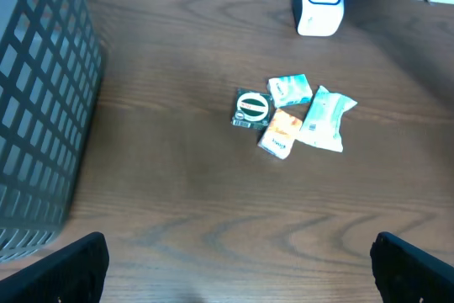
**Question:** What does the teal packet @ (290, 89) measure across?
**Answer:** Approximately 7.3 centimetres.

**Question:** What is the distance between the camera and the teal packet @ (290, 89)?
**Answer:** About 49.5 centimetres from the camera.

